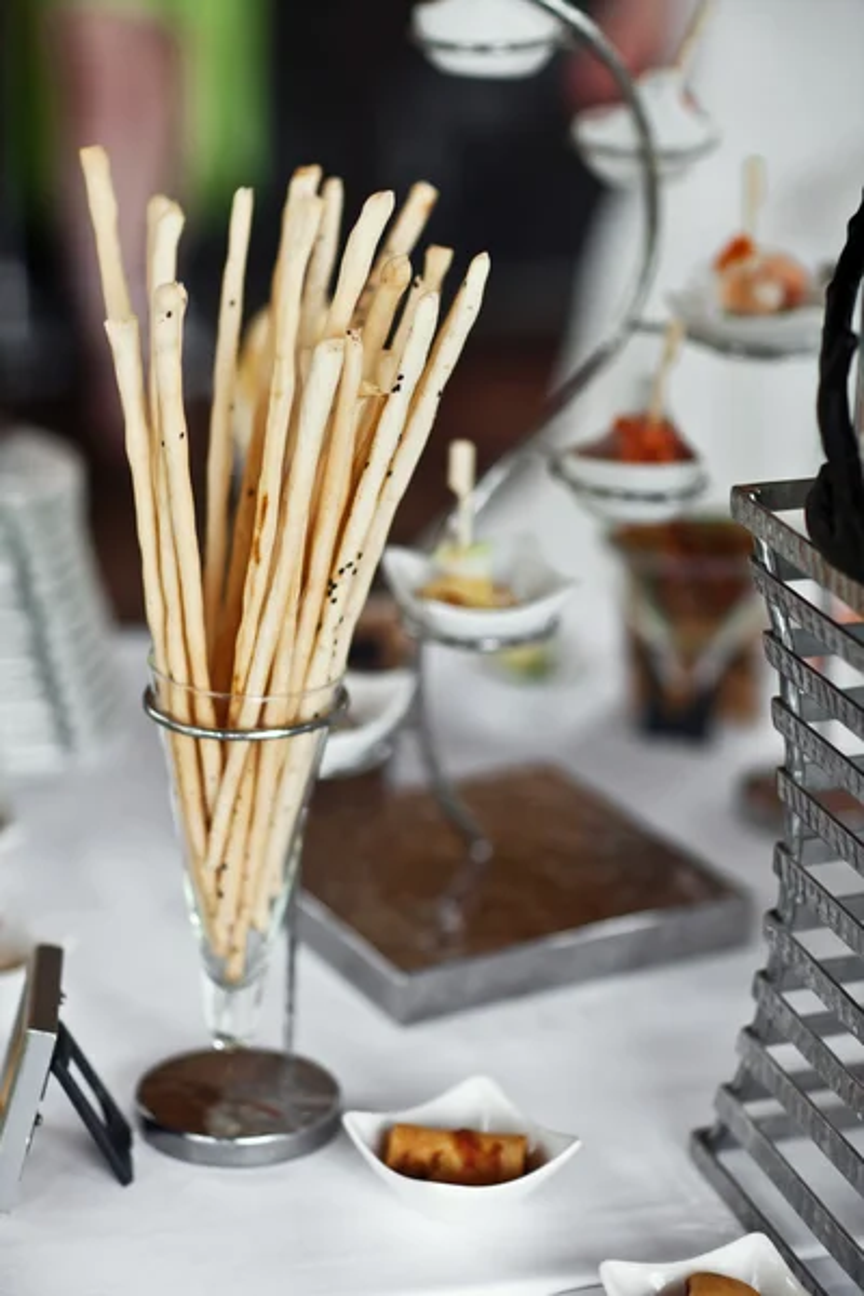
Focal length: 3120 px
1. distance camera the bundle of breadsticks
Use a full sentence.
The bundle of breadsticks is at a depth of 98.8 centimeters.
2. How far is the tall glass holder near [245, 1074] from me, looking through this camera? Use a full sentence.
In camera coordinates, the tall glass holder near [245, 1074] has a depth of 106.1 centimeters.
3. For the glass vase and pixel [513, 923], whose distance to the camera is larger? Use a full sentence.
Of the glass vase and pixel [513, 923], the one farther from the camera is pixel [513, 923].
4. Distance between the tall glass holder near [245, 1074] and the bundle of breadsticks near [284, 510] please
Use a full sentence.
The estimated distance from the bundle of breadsticks near [284, 510] to the tall glass holder near [245, 1074] is 20.3 centimeters.
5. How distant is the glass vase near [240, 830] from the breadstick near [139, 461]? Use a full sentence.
distance from the breadstick near [139, 461] to the glass vase near [240, 830] is roughly 12.5 centimeters
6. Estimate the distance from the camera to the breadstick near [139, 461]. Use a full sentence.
The breadstick near [139, 461] appears at a camera distance of 97.9 centimeters.
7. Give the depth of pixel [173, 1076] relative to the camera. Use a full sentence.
Looking through the camera, pixel [173, 1076] is about 106.0 centimeters away.
